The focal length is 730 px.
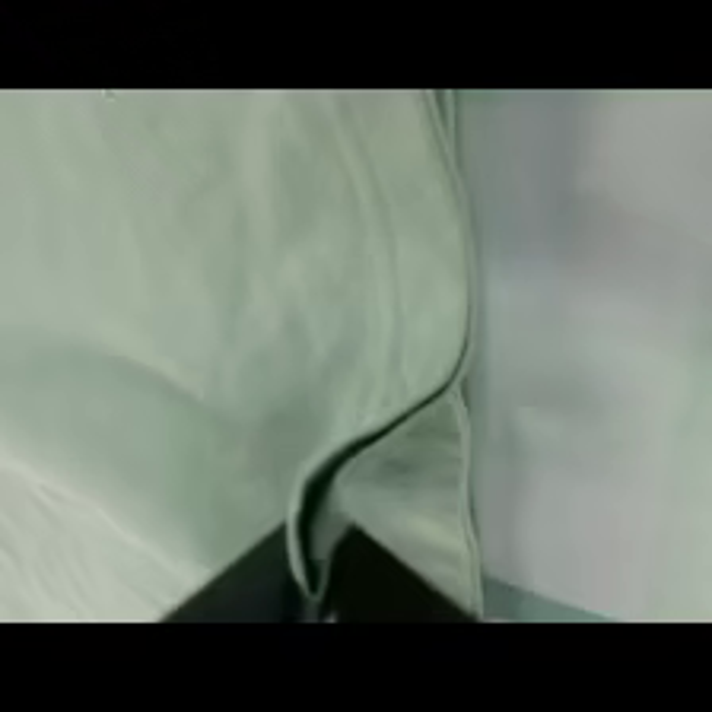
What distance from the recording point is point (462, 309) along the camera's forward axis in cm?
16.6

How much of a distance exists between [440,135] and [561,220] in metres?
0.030

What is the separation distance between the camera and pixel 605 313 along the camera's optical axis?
0.149 m

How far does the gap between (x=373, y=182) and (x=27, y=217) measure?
0.418ft

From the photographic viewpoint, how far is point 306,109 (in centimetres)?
16.2

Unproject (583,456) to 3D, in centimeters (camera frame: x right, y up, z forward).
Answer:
(6.4, -1.4, 17.0)

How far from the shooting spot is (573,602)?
0.196 metres

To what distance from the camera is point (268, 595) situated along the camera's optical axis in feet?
0.465

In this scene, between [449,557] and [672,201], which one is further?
[449,557]

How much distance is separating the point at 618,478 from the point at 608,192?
6.8 cm

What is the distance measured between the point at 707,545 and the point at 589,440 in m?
0.035

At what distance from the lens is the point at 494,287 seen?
0.159 metres

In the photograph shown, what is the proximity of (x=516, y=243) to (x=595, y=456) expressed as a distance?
54 millimetres

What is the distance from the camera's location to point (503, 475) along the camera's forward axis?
0.186 meters

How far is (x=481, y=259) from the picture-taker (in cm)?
15.7

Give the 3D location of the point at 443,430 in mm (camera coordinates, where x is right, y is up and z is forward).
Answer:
(35, -9, 188)

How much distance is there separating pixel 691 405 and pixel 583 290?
0.032 meters

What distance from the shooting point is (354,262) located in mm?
176

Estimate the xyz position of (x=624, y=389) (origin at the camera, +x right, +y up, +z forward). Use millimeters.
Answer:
(67, 1, 156)

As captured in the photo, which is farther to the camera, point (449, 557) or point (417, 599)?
point (449, 557)
